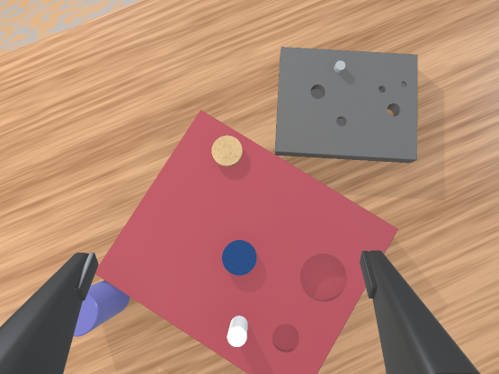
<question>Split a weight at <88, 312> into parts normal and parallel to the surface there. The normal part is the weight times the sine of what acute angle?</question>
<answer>90°</answer>
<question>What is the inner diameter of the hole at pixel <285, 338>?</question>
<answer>2 cm</answer>
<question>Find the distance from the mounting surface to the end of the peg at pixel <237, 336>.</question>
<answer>4 cm</answer>
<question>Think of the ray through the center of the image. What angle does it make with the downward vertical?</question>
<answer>5°</answer>
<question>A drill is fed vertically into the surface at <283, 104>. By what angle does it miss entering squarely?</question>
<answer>1°</answer>
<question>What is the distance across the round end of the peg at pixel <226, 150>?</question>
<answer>3 cm</answer>
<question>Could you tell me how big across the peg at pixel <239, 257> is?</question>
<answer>3 cm</answer>
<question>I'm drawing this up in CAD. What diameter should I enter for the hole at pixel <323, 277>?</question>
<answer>4 cm</answer>
